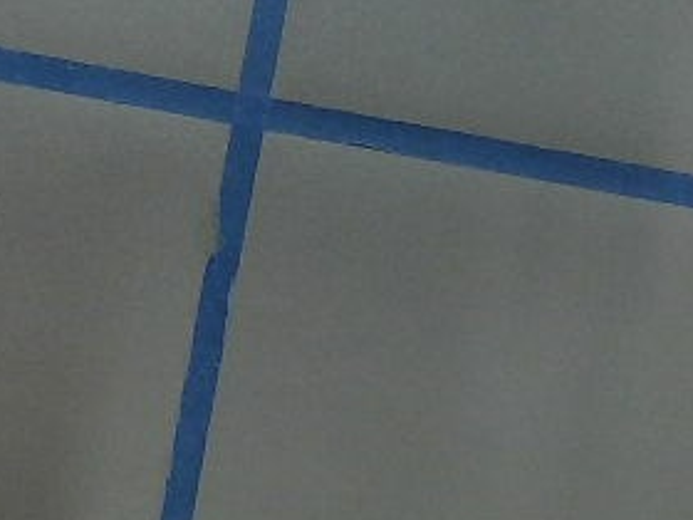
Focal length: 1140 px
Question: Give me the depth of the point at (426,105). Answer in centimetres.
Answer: Approximately 35.9 centimetres.

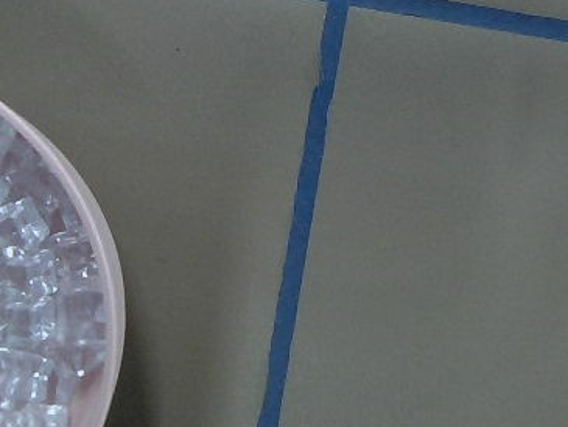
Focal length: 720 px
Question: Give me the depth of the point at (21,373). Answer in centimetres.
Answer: Approximately 30.9 centimetres.

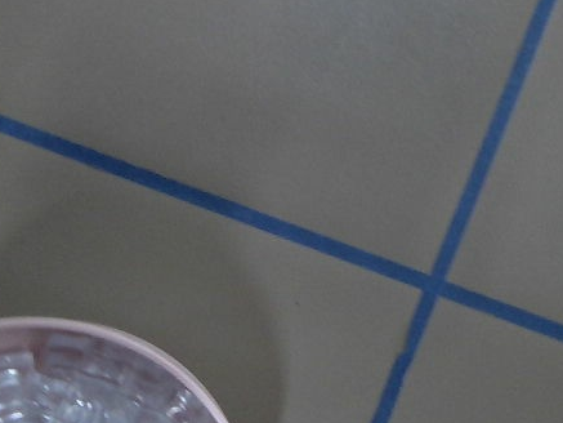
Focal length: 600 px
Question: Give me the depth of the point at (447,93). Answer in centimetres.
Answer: Approximately 35.7 centimetres.

